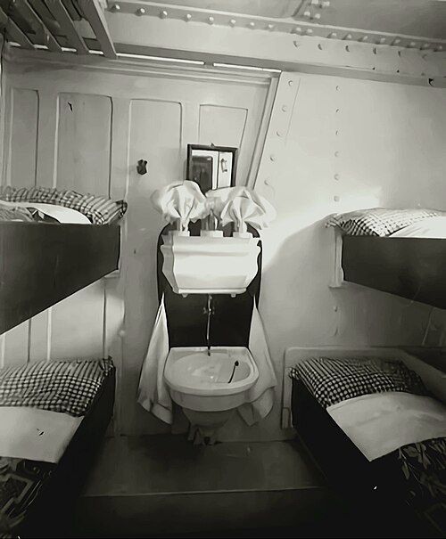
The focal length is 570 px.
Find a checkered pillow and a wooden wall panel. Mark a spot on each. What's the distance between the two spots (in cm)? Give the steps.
Checkered pillow: pixel (354, 377), depth ≈ 242.8 cm
Wooden wall panel: pixel (84, 142), depth ≈ 229.0 cm
Offset in the image plane ≈ 148.6 cm
Depth offset = 242.8 − 229.0 = 13.8 cm
Straight-line distance = √(offset in the image plane² + depth offset²) = √(148.6² + 13.8²) = 149.2 cm
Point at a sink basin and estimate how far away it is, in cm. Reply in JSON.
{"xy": [210, 377], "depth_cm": 245.9}
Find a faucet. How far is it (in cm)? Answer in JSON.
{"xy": [208, 325], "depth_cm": 242.9}
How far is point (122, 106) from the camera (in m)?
2.336
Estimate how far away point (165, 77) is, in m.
2.367
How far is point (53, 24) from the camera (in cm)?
214.7
